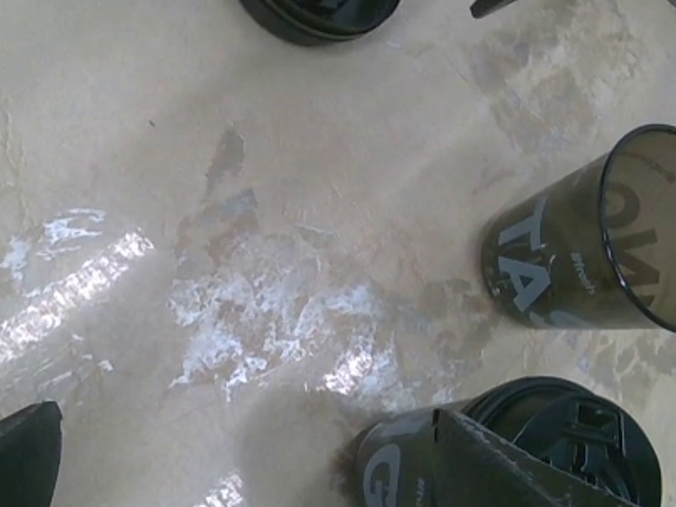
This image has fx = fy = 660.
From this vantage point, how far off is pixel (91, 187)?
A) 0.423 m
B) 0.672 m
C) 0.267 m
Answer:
C
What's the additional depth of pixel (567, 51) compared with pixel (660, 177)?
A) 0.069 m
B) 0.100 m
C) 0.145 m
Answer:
B
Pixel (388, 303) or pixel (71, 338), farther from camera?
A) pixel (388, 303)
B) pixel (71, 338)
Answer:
A
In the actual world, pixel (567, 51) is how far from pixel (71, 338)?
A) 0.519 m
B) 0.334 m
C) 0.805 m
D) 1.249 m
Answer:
B
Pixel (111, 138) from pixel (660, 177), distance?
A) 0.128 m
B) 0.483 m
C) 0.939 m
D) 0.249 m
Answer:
D
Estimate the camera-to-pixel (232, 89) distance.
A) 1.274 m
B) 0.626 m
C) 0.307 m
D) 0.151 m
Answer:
C
